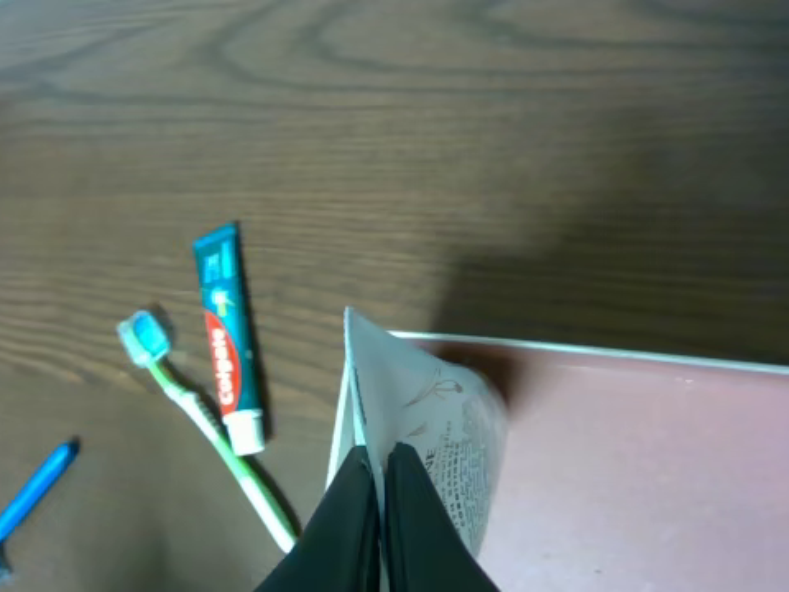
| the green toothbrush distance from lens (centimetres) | 35.5 |
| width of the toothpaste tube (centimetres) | 2.5 |
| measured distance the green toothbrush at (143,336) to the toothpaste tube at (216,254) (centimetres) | 7.5 |
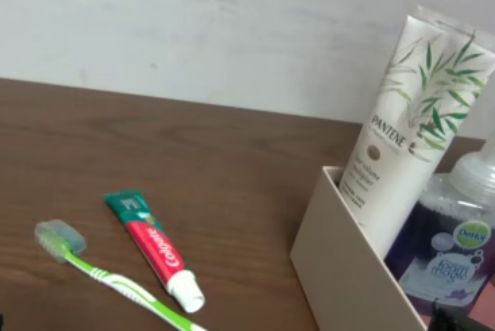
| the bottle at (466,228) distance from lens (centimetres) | 30.2 |
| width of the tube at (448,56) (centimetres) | 5.0 |
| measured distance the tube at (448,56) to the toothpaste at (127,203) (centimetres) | 25.9 |
